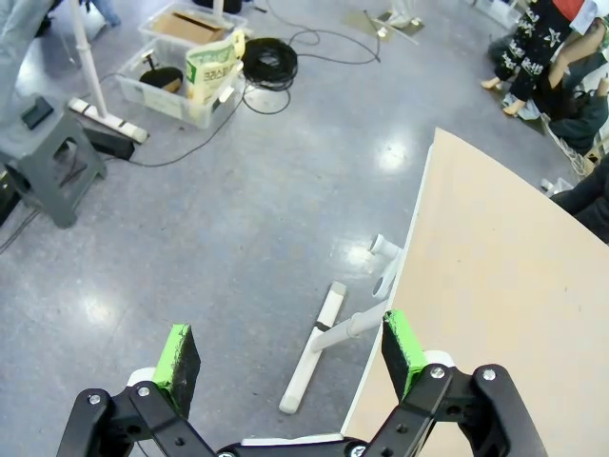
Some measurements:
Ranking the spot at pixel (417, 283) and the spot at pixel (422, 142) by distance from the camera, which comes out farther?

The spot at pixel (422, 142).

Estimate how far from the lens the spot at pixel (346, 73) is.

194 cm.

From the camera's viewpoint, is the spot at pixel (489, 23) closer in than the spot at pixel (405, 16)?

Nope.

